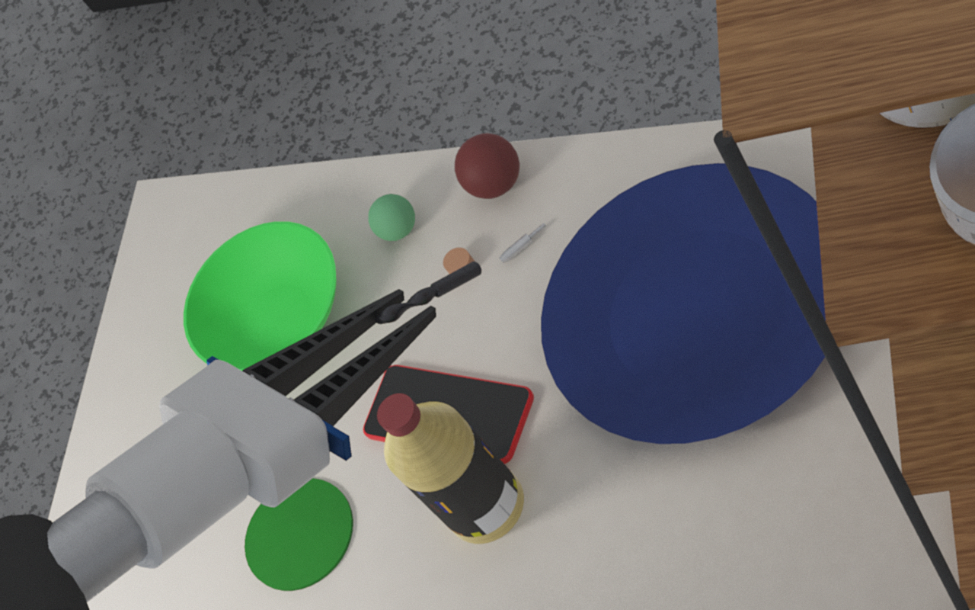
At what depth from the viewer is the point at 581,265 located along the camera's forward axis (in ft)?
5.35

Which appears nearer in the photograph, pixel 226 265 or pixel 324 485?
pixel 324 485

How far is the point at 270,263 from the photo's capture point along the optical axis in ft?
5.80

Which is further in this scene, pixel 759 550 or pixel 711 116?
pixel 711 116

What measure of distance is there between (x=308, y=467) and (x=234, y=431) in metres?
0.05

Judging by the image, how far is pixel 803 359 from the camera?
59.14 inches

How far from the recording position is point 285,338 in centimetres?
173.1

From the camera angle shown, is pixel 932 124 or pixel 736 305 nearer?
pixel 932 124

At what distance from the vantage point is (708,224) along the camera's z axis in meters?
1.61

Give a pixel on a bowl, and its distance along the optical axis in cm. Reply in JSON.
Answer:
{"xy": [260, 293], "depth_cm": 176.8}

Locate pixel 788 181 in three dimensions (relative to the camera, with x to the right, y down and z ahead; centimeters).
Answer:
(25.0, -10.3, 158.3)

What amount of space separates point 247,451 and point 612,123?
166.5 cm

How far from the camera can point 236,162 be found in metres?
2.95

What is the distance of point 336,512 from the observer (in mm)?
1618

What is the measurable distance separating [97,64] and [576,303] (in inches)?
69.74

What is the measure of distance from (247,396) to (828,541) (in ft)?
1.69

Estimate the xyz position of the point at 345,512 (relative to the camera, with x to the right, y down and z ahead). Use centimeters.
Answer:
(-12.0, 17.6, 161.4)

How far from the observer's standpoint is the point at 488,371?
1633 mm
